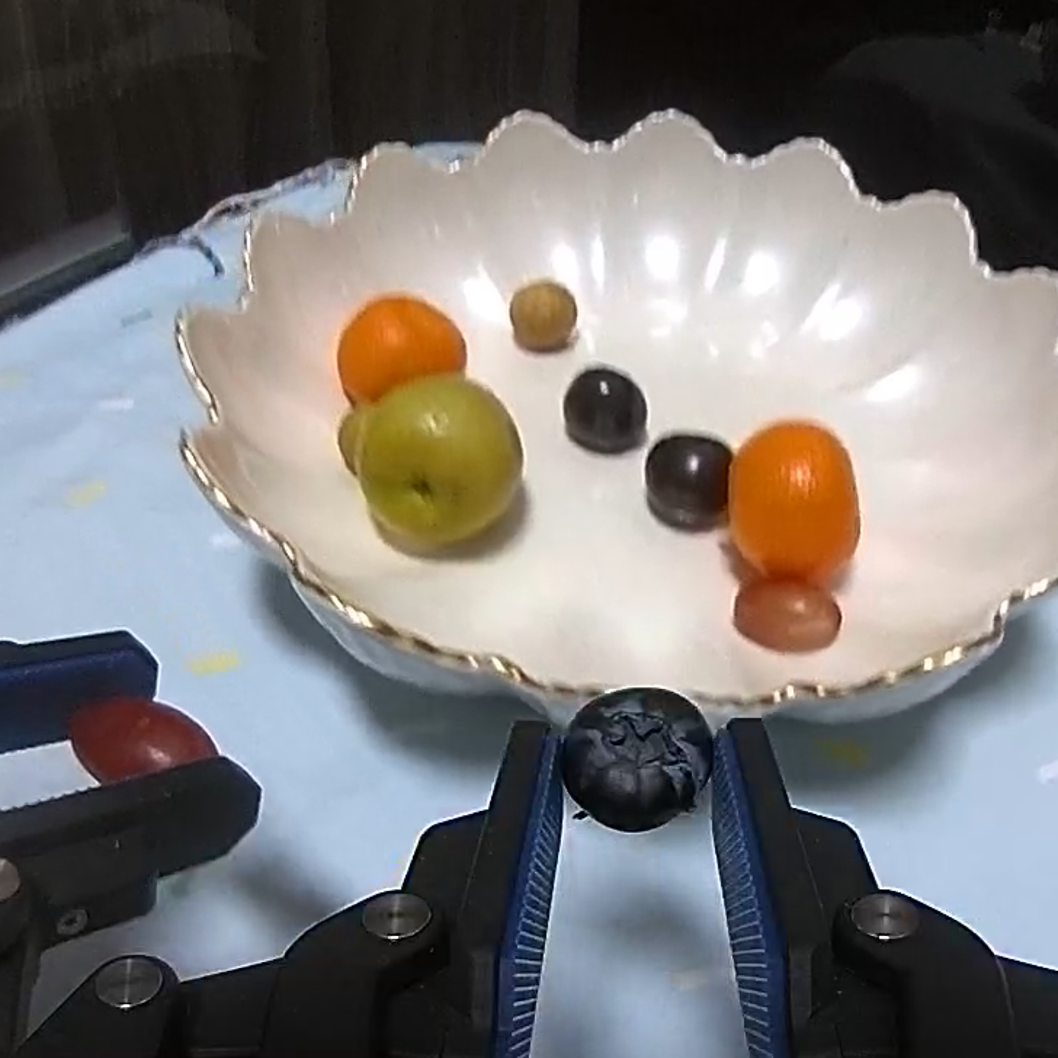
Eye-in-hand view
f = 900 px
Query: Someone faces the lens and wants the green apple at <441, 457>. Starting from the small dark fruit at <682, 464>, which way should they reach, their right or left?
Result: right
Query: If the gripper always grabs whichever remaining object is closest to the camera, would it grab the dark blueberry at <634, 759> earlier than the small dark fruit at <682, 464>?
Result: yes
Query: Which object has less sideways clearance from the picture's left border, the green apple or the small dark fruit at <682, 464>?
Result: the green apple
